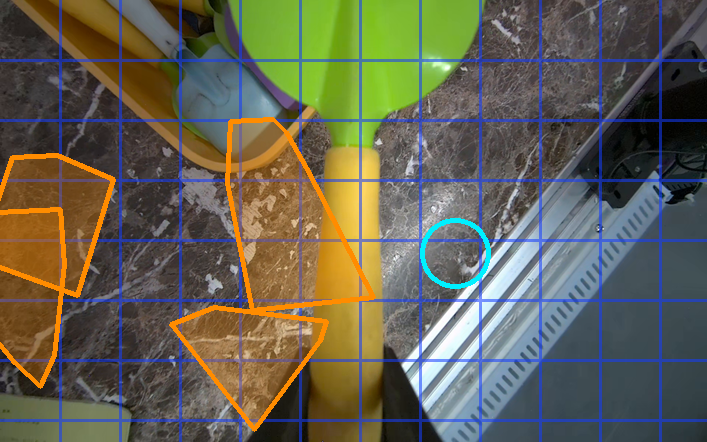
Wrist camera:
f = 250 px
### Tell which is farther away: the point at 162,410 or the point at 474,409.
Probably the point at 474,409.

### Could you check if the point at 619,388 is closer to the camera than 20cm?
no

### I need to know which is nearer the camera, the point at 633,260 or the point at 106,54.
Pretty sure it's the point at 106,54.

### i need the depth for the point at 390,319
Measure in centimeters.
The point at 390,319 sits about 26.9cm away.

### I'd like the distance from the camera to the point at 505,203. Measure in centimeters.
I'd say 28.2cm.

